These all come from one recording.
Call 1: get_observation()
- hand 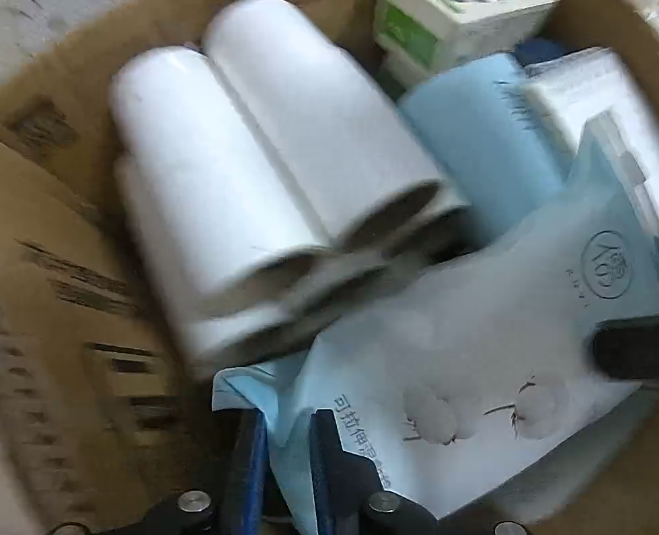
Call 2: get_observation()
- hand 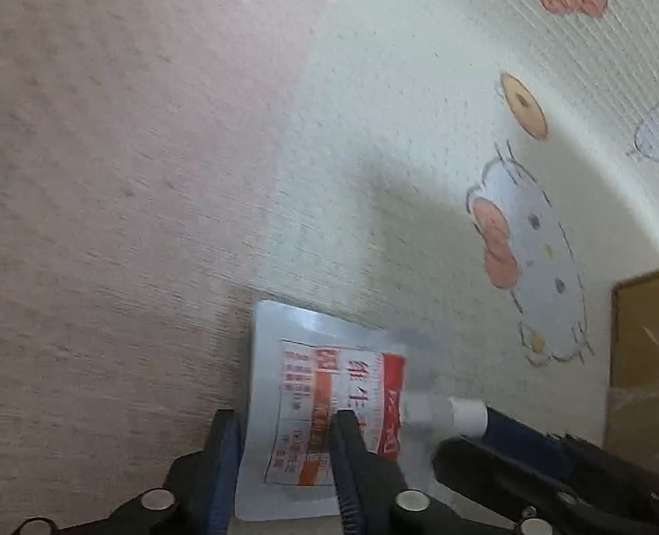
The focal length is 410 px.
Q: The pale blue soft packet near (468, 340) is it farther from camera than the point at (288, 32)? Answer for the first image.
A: No
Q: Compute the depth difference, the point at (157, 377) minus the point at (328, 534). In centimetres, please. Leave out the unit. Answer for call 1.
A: 10.1
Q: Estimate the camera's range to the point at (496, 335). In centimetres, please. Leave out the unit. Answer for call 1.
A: 10.7
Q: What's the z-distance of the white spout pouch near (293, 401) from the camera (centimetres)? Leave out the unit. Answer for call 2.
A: 12.2
